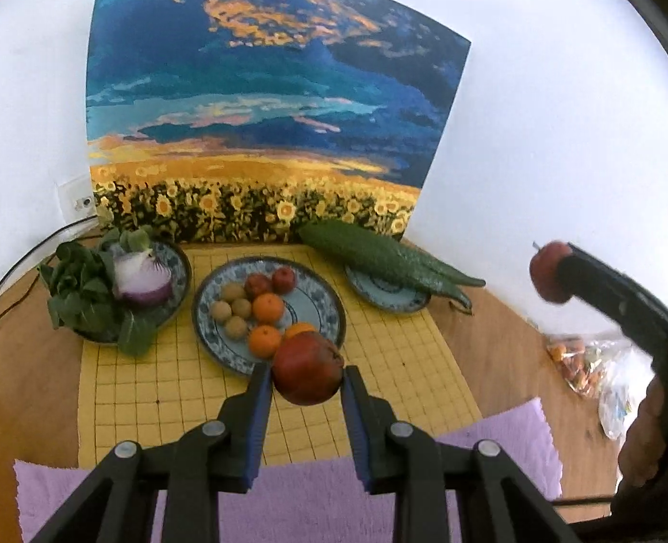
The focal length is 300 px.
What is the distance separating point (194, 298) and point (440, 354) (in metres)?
0.326

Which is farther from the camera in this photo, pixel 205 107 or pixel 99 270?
pixel 205 107

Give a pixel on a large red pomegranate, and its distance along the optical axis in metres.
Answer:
[309, 387], 0.106 metres

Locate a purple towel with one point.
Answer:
(306, 512)

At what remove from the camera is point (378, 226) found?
1.596ft

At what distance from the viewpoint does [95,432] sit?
0.176 metres

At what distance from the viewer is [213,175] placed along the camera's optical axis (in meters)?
0.341

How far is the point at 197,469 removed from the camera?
5.4 cm

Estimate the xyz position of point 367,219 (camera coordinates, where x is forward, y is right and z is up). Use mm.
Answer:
(470, 55, 84)

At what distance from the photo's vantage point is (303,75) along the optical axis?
29.5 cm

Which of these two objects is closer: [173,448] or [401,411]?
[173,448]

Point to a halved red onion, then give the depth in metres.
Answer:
(143,277), 0.260 metres

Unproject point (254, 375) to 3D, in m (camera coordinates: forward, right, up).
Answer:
(0.104, -0.030, -0.040)

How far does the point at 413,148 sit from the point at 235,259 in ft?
0.996

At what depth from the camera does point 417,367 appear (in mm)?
351

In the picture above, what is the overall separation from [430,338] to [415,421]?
13.1 centimetres

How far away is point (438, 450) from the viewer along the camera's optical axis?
6.6 cm

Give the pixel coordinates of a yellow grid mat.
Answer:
(368, 375)

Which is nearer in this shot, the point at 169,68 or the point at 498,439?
the point at 169,68

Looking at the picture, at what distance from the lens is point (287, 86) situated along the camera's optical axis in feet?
0.978

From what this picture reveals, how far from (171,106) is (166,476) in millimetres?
354

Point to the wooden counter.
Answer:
(5,378)
